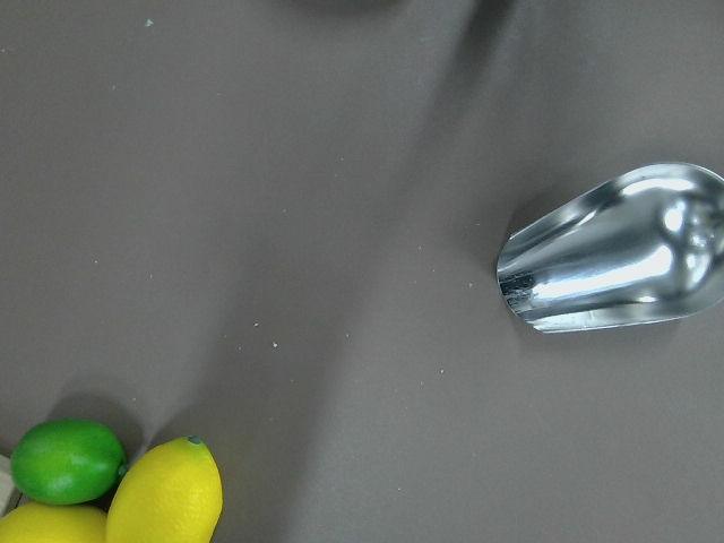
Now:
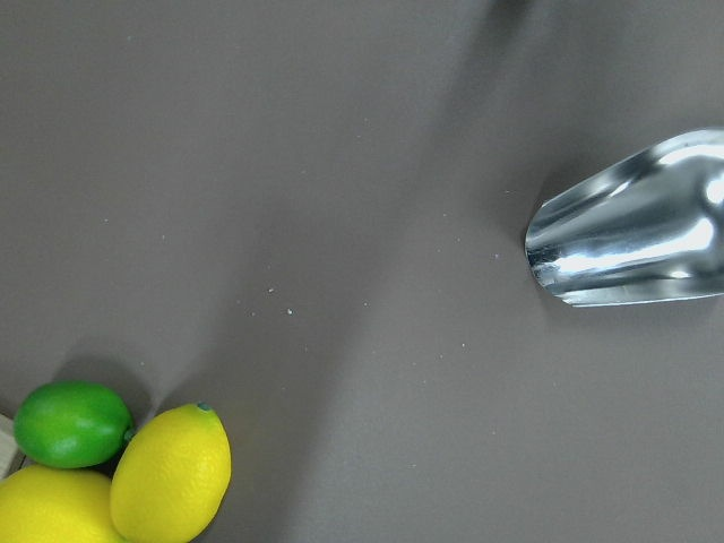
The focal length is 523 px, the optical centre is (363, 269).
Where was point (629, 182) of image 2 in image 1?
[595, 212]
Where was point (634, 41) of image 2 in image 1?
[592, 78]
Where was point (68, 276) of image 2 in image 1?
[60, 317]
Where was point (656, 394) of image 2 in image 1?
[627, 412]
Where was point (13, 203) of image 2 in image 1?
[5, 248]
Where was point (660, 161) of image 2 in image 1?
[621, 192]
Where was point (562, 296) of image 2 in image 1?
[533, 323]
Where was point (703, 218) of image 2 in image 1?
[662, 245]
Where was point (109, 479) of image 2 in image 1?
[104, 513]
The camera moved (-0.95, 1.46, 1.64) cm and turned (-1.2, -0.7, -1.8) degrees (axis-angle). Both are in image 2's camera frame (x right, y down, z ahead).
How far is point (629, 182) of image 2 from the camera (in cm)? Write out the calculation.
In image 1: (595, 212)
Lens distortion: small
Without the rotation = (595, 212) rotated by (1.2, 0.7, 1.8) degrees = (605, 208)
Parallax in y = 208 − 182 = 26 px
Pixels from centre = 208 − 269 = -61 px
Depth = (focal length × move down − pixels from centre × move ahead) / parallax = (523 × 1.46 − (-61) × 1.64) / 26 = (763.58 − (-100.04)) / 26 = 863.62 / 26 = 33.2 cm
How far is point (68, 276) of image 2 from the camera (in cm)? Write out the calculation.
In image 1: (60, 317)
Lens distortion: small
Without the rotation = (60, 317) rotated by (1.2, 0.7, 1.8) degrees = (68, 296)
Parallax in y = 296 − 276 = 20 px
Pixels from centre = 296 − 269 = 27 px
Depth = (focal length × move down − pixels from centre × move ahead) / parallax = (523 × 1.46 − 27 × 1.64) / 20 = (763.58 − 44.28) / 20 = 719.3 / 20 = 36.0 cm
